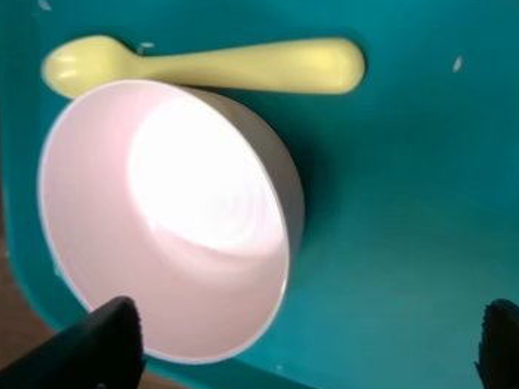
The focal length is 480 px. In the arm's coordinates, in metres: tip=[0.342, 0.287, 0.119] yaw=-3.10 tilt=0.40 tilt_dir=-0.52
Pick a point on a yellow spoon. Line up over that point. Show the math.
Yellow spoon: pixel (316, 67)
Going straight down, the gripper lands at: (404, 174)
Gap right in the image ~ -0.036 m
Gap up in the image ~ 0.045 m
Image right, in the arm's axes = (cos(yaw), sin(yaw)) = (cos(-3.10), sin(-3.10)) = (-0.999, -0.042)
Image up, in the arm's axes = (-sin(yaw), cos(yaw)) = (0.042, -0.999)
Move = gap right * image right + gap up * image up = -0.036 * (-0.999, -0.042) + 0.045 * (0.042, -0.999) = (0.038, -0.043) m
New position = tip + move = (0.342, 0.287) + (0.038, -0.043) = (0.380, 0.244) m
Distance to move = sqrt(0.038**2 + (-0.043)**2) = 0.057 m
Lined up already (within 0.02 m)? 0.057 >= 0.02, so no
